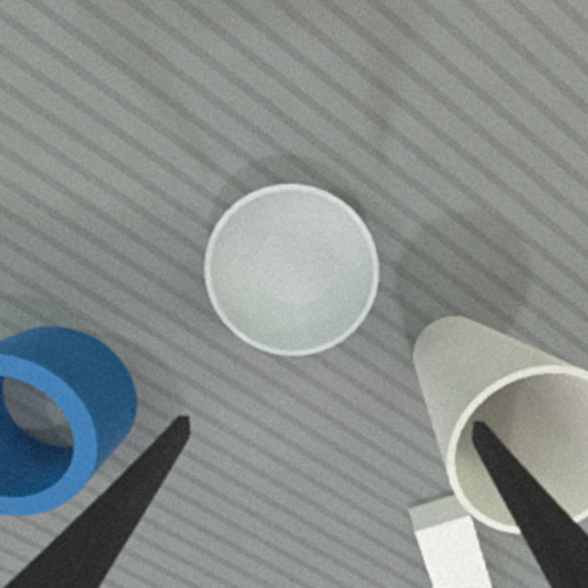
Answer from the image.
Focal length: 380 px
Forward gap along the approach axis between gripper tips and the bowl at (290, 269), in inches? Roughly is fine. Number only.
6
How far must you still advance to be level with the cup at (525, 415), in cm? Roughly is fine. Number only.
10
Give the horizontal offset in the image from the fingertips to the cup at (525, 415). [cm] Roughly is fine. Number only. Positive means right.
11
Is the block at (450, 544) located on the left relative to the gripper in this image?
Nope.
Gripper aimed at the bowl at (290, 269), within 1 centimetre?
Nope.
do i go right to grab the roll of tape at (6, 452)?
Nope.
